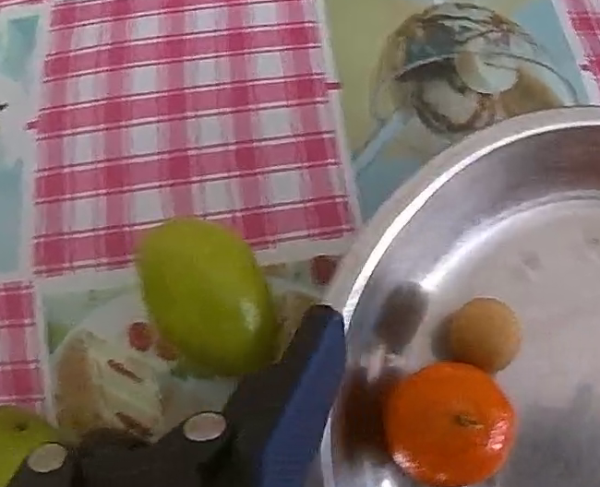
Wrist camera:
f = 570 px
**Question:** What is the direct line distance between pixel (451, 162) and pixel (572, 127) (centimeters)? A rough figure will do.
**Answer:** 5 centimetres

**Question:** Tell me the distance between pixel (59, 148) and pixel (480, 103). Answer in centimeters. A rough figure will do.
**Answer:** 17 centimetres

**Question:** Compute the depth of pixel (480, 103) in camera coordinates. Answer in centimeters. A rough figure will do.
**Answer:** 22 centimetres

**Question:** How far do you reckon pixel (226, 361) is from pixel (502, 420) (centimeters)? A rough figure will do.
**Answer:** 8 centimetres

**Question:** Does pixel (226, 361) or pixel (59, 148) sit farther from the camera?
**Answer:** Pixel (59, 148)

